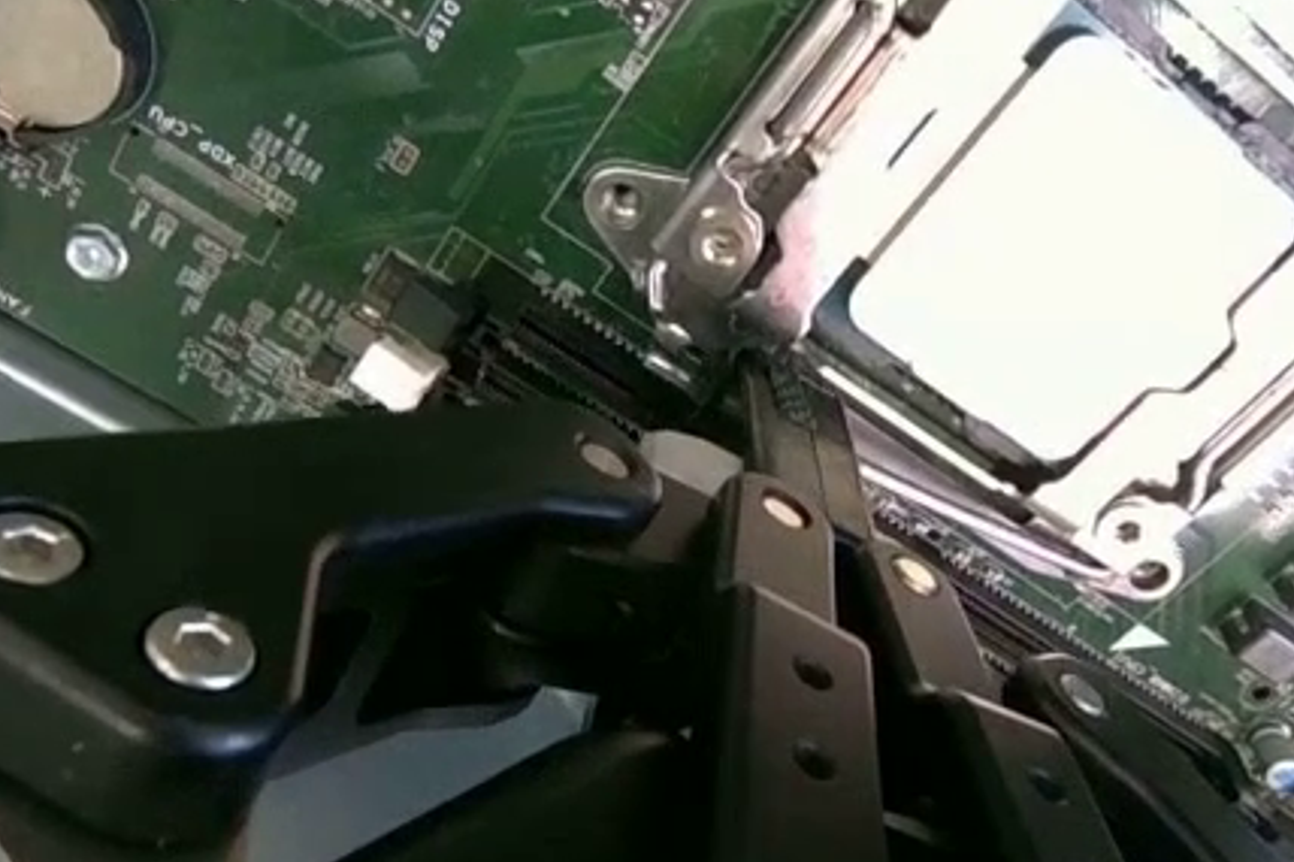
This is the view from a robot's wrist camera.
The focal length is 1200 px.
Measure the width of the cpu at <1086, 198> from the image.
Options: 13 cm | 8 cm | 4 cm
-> 4 cm
